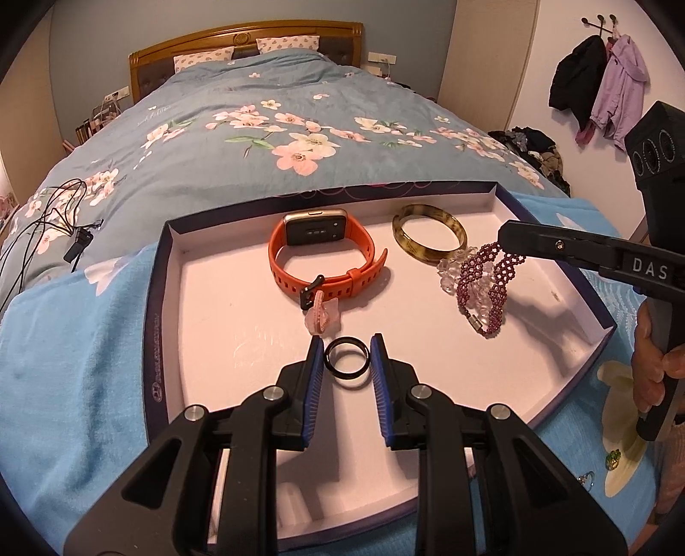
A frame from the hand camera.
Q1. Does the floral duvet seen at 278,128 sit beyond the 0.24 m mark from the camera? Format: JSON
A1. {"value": true}

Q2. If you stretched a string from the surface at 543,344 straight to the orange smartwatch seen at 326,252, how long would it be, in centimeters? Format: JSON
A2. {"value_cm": 17.1}

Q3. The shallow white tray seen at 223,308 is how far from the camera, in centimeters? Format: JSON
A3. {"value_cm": 14.4}

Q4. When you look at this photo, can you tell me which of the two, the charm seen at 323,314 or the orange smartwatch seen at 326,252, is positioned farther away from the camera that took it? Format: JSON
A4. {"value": "orange smartwatch"}

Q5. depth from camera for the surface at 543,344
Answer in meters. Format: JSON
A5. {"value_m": 0.146}

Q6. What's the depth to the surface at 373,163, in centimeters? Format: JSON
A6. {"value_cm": 41.0}

